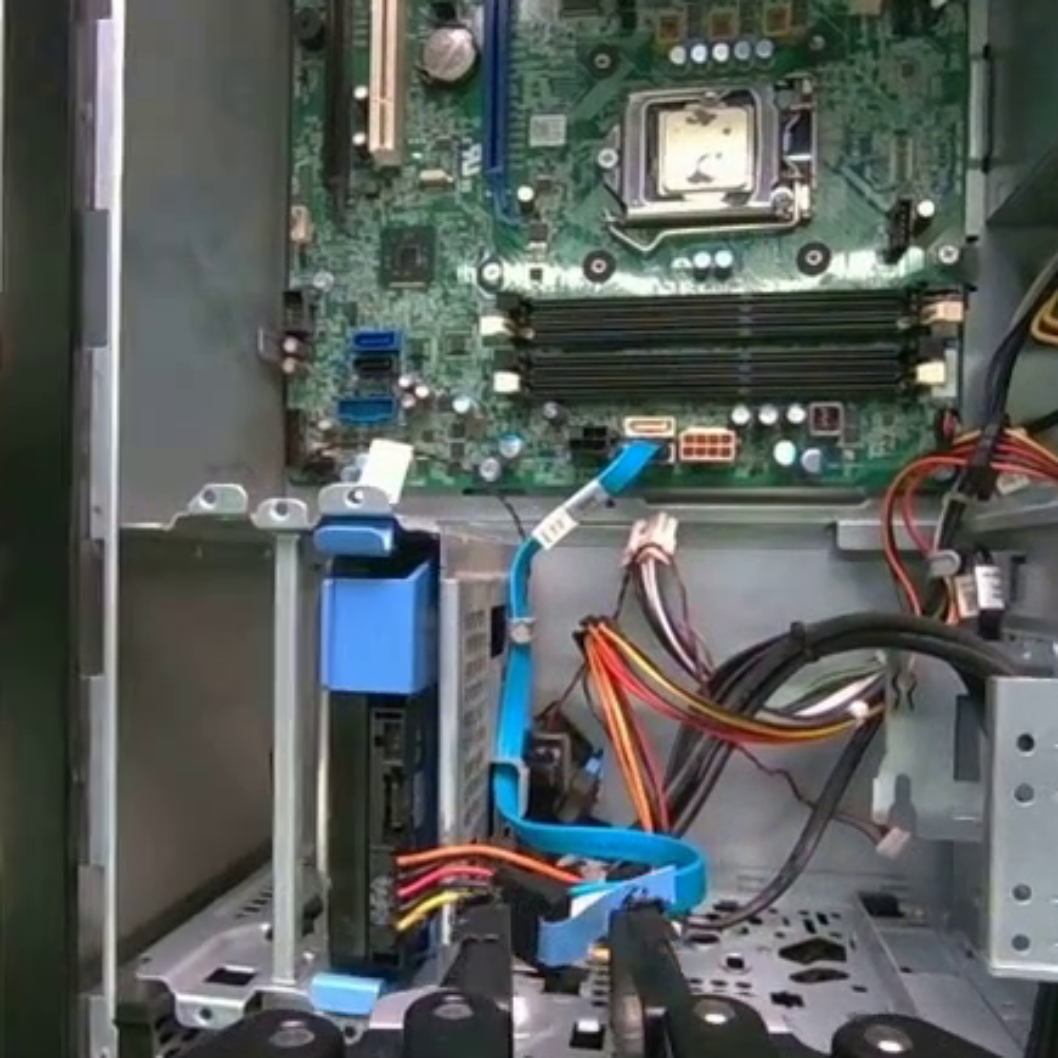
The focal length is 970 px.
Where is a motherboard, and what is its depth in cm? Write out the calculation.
Pixel: (601, 212)
Edges: (290, 237), (966, 237)
Span in the image = 966 - 290 = 676 px
True span ~ 24.5 cm
Distance = focal length * true span / span in the image = 970 * 24.5 / 676 = 35.2 cm
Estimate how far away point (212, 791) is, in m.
0.32
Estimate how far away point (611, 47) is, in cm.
35.2
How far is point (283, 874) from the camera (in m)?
0.23
